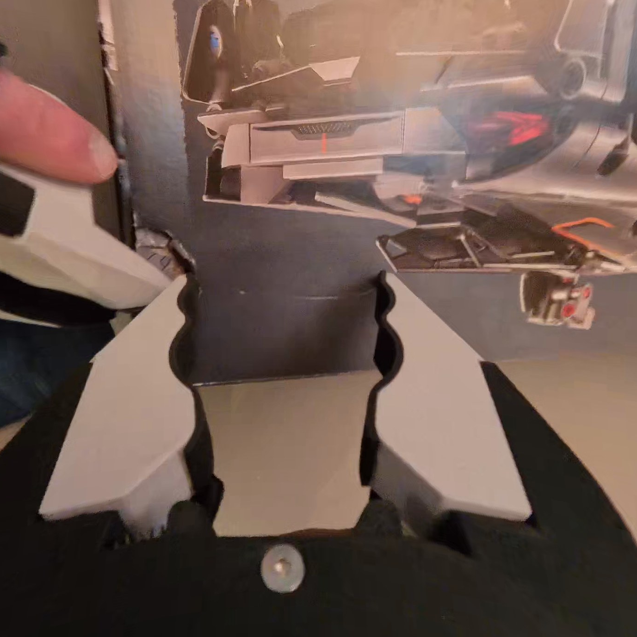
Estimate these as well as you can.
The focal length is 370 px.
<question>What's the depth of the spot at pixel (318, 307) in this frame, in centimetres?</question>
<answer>about 15 centimetres</answer>
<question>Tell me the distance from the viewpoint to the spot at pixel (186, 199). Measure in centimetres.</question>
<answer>about 13 centimetres</answer>
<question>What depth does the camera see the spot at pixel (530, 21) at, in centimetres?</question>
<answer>about 15 centimetres</answer>
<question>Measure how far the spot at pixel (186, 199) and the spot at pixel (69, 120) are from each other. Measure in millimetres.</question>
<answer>about 43 millimetres</answer>
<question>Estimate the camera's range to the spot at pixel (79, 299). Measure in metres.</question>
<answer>about 0.14 metres</answer>
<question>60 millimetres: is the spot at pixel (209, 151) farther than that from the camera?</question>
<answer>yes</answer>
